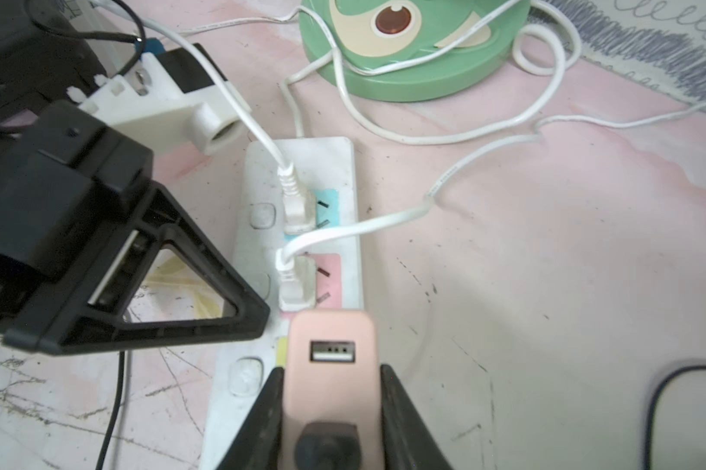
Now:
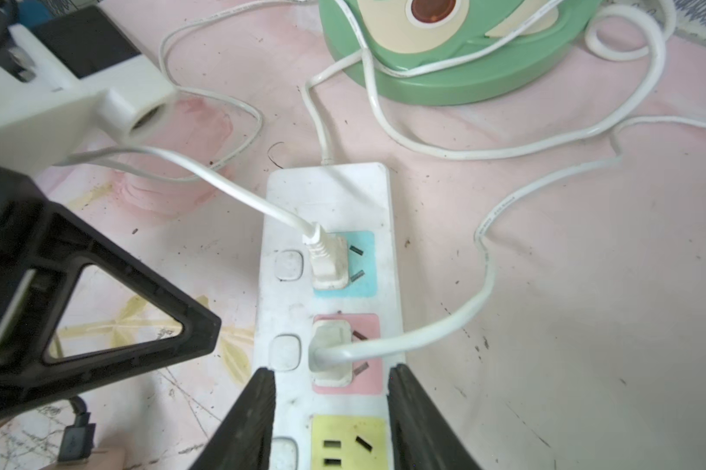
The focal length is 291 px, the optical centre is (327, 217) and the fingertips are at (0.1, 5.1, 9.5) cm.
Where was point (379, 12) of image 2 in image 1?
[349, 25]
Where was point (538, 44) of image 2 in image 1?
[474, 54]
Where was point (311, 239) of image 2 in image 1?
[285, 171]
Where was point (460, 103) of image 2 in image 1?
[415, 100]
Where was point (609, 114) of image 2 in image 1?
[528, 107]
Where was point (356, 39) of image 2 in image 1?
[329, 43]
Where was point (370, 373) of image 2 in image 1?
[331, 301]
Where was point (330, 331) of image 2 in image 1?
[297, 264]
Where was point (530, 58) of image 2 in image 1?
[468, 65]
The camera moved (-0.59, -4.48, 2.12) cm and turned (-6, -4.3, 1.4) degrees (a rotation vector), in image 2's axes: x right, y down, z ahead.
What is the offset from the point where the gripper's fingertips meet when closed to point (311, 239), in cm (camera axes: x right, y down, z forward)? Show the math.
In image 1: (285, 171)
Lens distortion: small
Corrected for the turn = (285, 171) rotated by (6, 4.3, -1.4) degrees = (305, 140)
Disparity in y = 140 − 239 = -99 px
Pixels from centre = 140 − 217 = -77 px
Depth = (focal length × move down − pixels from centre × move ahead) / disparity = (291 × (-4.48) − (-77) × 2.12) / (-99) = (-1303.68 − (-163.24)) / (-99) = -1140.44 / (-99) = 11.5 cm
Right of the camera = (x − centre x) × depth / focal length = (311 − 327) × 11.5 / 291 = -0.6 cm
Down from the camera = (y − centre y) × depth / focal length = (239 − 217) × 11.5 / 291 = 0.9 cm
Offset = (right, down, depth) − fingertips = (-0.6, 0.9, 11.5) − (0.1, 5.1, 9.5) = (-0.7, -4.2, 2.0) cm
Is that point where the fingertips would close? no
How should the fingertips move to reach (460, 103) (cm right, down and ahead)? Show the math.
In image 1: (415, 100)
Lens distortion: small
Corrected for the turn = (415, 100) rotated by (6, 4.3, -1.4) degrees = (441, 57)
Disparity in y = 57 − 103 = -46 px
Pixels from centre = 57 − 217 = -160 px
Depth = (focal length × move down − pixels from centre × move ahead) / disparity = (291 × (-4.48) − (-160) × 2.12) / (-46) = (-1303.68 − (-339.2)) / (-46) = -964.48 / (-46) = 21.0 cm
Right of the camera ≈ 9.5 cm
Down from the camera ≈ -7.7 cm
Offset = (right, down, depth) − fingertips = (9.5, -7.7, 21.0) − (0.1, 5.1, 9.5) = (9.4, -12.8, 11.5) cm
Is that point where the fingertips would close? no
